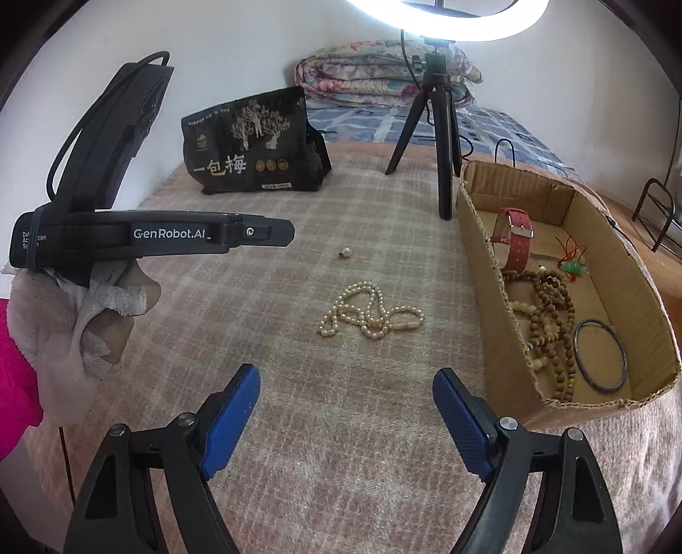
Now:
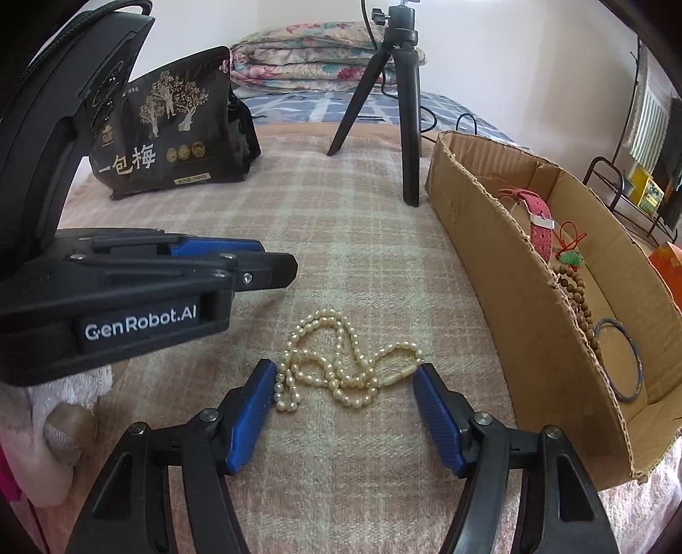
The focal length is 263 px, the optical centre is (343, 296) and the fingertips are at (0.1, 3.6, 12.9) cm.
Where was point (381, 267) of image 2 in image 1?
[408, 260]
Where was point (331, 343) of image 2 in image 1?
[366, 301]
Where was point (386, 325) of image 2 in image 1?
[404, 296]
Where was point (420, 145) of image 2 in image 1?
[454, 171]
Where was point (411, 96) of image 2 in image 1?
[445, 132]
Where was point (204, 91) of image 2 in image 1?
[286, 120]
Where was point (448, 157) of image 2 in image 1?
[460, 184]
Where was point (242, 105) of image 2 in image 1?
[315, 130]
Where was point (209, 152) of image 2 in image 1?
[291, 167]
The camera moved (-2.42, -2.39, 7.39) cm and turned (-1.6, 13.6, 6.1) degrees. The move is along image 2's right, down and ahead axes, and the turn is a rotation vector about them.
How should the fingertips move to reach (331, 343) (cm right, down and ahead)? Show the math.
In image 1: (366, 301)
Lens distortion: small
Corrected for the turn = (366, 301) rotated by (1.6, -13.6, -6.1) degrees = (303, 295)
Parallax in y = 295 - 343 = -48 px
Pixels from centre = 295 - 296 = -1 px
Depth = (focal length * move down - pixels from centre * move ahead) / parallax = (263 * (-2.39) - (-1) * 7.39) / (-48) = (-628.57 - (-7.39)) / (-48) = -621.18 / (-48) = 12.9 cm
Right of the camera = (x - centre x) * depth / focal length = (331 - 343) * 12.9 / 263 = -0.6 cm
Down from the camera = (y - centre y) * depth / focal length = (343 - 296) * 12.9 / 263 = 2.3 cm
From the fingertips = (right, down, depth) - fingertips = (-0.6, 2.3, 12.9) - (0.1, 3.6, 12.9) = (-0.7, -1.3, 0.0) cm
Between the fingers? maybe
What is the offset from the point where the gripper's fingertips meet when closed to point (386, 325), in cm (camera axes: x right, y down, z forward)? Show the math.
In image 1: (404, 296)
Lens distortion: small
Corrected for the turn = (404, 296) rotated by (1.6, -13.6, -6.1) degrees = (340, 286)
Parallax in x = 340 - 386 = -46 px
Pixels from centre = 340 - 343 = -3 px
Depth = (focal length * move right - pixels from centre * move ahead) / parallax = (263 * (-2.42) - (-3) * 7.39) / (-46) = (-636.46 - (-22.17)) / (-46) = -614.29 / (-46) = 13.4 cm
Right of the camera = (x - centre x) * depth / focal length = (386 - 343) * 13.4 / 263 = 2.2 cm
Down from the camera = (y - centre y) * depth / focal length = (325 - 296) * 13.4 / 263 = 1.5 cm
From the fingertips = (right, down, depth) - fingertips = (2.2, 1.5, 13.4) - (0.1, 3.6, 12.9) = (2.1, -2.1, 0.5) cm
Between the fingers? no
